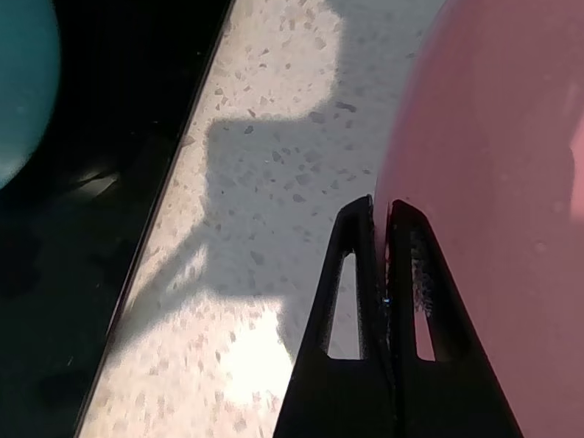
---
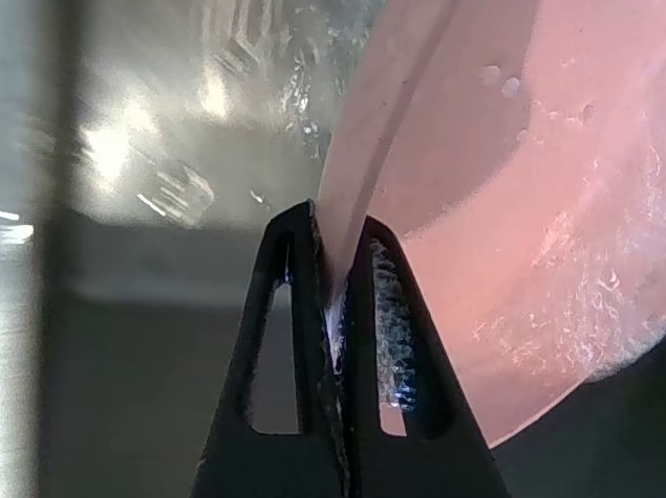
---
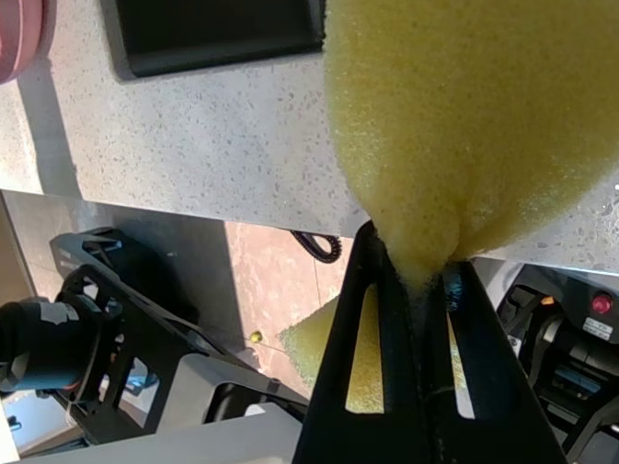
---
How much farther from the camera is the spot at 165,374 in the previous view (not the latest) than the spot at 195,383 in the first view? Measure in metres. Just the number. 0.188
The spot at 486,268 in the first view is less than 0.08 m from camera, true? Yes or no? no
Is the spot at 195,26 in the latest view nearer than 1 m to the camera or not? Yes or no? yes
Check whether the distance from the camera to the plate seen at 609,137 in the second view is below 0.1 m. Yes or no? no
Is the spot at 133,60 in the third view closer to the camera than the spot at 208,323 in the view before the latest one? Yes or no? no
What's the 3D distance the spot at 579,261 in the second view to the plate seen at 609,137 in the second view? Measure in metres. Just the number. 0.034
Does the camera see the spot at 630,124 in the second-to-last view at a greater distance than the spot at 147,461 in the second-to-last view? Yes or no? no
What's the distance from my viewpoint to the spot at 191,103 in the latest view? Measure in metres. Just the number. 0.406
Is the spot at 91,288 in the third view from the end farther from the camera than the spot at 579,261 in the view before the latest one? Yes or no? no
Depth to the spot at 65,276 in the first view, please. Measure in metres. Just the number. 0.161
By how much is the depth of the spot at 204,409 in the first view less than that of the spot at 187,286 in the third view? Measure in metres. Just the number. 2.067
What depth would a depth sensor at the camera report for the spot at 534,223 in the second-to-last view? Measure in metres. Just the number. 0.180
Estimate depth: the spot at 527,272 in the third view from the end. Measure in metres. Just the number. 0.163
